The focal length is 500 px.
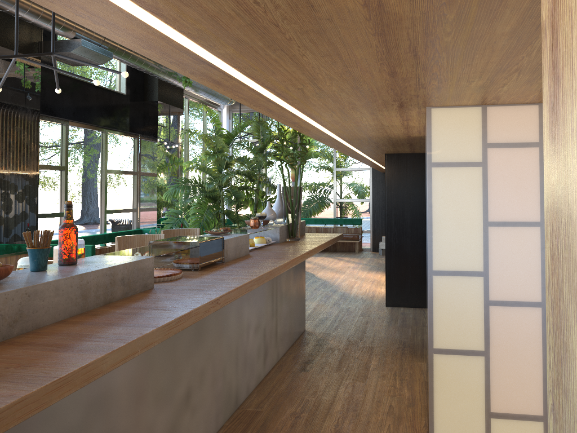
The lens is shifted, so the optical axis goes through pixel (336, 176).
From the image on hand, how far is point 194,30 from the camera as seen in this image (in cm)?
160

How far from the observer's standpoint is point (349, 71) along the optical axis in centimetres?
215

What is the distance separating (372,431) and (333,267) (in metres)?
6.95

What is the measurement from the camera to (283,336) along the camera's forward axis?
183 inches

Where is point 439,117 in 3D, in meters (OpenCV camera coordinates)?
(0.62, -0.36, 3.03)

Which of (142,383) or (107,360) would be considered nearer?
(107,360)

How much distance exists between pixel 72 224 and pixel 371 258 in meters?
9.67

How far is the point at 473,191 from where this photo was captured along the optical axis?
2987 mm

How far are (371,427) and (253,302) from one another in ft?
4.09

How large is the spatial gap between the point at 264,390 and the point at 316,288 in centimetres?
409

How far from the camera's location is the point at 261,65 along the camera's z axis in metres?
2.05

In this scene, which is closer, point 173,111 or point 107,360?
point 107,360

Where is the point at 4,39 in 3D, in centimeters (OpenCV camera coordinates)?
(-401, -165, 604)

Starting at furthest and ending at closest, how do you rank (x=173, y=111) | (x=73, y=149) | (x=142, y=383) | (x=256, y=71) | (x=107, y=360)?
(x=173, y=111)
(x=73, y=149)
(x=142, y=383)
(x=256, y=71)
(x=107, y=360)

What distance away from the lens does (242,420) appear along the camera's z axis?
3310mm

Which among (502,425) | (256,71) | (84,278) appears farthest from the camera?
(502,425)

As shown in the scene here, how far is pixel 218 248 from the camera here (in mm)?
3214

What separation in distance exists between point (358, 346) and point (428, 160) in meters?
2.59

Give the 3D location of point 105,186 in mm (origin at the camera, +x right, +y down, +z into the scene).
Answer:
(-3943, 178, 8555)

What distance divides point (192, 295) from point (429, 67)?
4.71 ft

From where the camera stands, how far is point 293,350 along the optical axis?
479 centimetres

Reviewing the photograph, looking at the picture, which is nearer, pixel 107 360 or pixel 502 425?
pixel 107 360

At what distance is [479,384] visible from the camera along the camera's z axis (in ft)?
9.66
